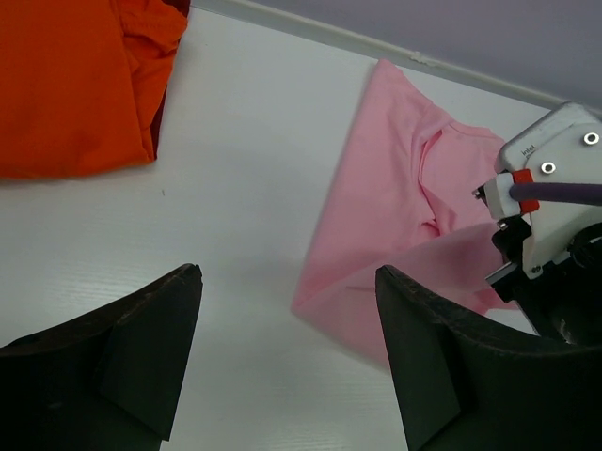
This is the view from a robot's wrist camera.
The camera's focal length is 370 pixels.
What lateral offset separates the orange t-shirt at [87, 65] from the gripper's fingertips in inches? Use a full sentence. -> The arm's lateral step to align the jaws with the orange t-shirt is 7in left.
How far should the hand move laterally to line up with the pink cloth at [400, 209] in inches? Use a full sentence. -> The side-to-side move that centers the gripper on the pink cloth is 5in right.
Compute the distance along the gripper's forward axis from the finger tips to the pink cloth. Measure in inches. Use a full sentence. -> Along the gripper's pointing direction, the pink cloth lies ahead of the fingertips by 9in.
